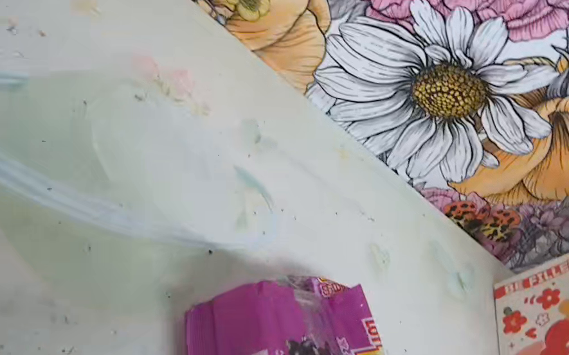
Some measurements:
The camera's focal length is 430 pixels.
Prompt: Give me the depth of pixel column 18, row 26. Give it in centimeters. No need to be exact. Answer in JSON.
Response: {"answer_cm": 33}

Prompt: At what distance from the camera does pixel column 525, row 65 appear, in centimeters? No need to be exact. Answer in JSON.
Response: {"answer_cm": 55}

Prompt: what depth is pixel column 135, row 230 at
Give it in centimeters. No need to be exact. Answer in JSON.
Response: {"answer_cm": 31}

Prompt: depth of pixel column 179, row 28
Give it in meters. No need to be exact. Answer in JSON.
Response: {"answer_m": 0.46}

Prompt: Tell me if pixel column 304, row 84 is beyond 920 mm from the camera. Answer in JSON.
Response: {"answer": false}

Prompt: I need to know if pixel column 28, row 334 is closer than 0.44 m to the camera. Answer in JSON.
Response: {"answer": true}

